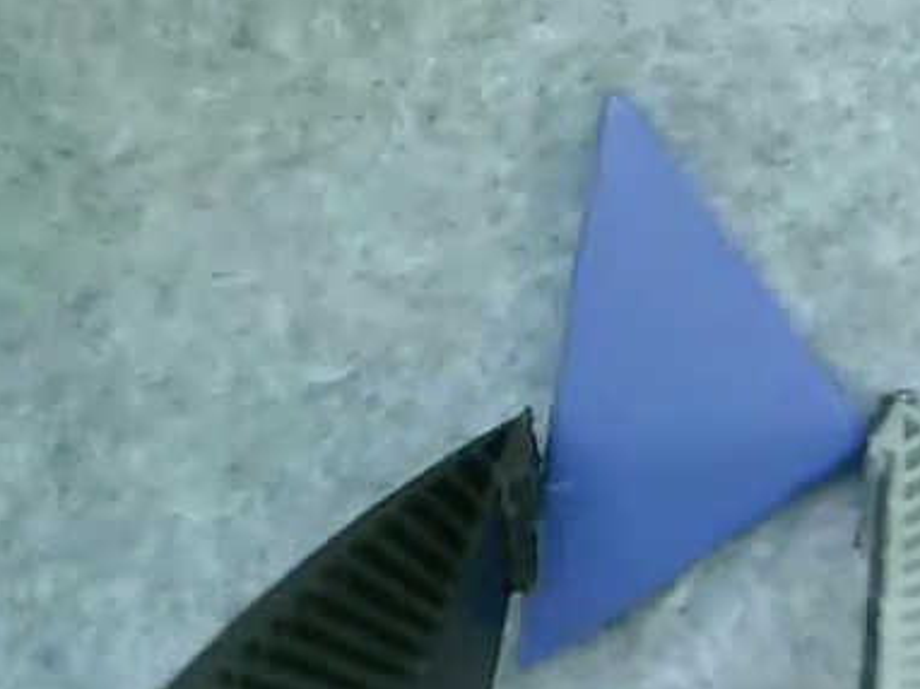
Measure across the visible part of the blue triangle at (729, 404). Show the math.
Real size ≈ 3.4 cm
Edge pixels: (559, 378), (861, 425)
Size in pixels = √((861 - 559)² + (425 - 378)²) = 306 px
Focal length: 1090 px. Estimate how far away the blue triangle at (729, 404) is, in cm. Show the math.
Distance from the camera = focal length · real size / size in pixels = 1090 · 3.4 / 306 = 12.1 cm
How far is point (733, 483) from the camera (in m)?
0.12
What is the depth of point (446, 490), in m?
0.11
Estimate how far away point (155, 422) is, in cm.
13.6
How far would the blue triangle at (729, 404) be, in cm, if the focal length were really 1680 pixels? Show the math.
Distance from the camera = focal length · real size / size in pixels = 1680 · 3.4 / 306 = 18.7 cm
